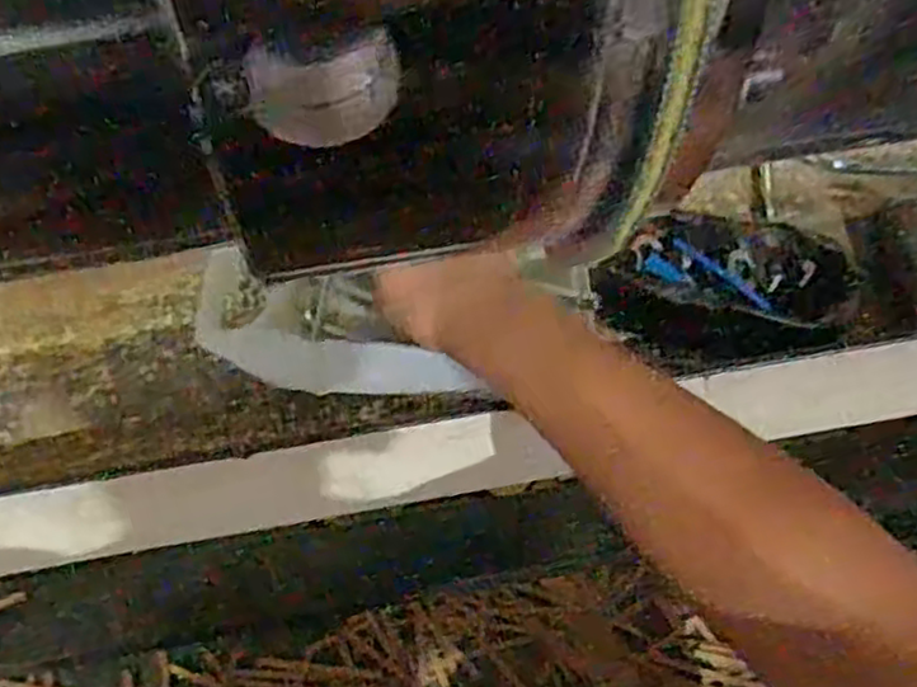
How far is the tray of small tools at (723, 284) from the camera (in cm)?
55.8
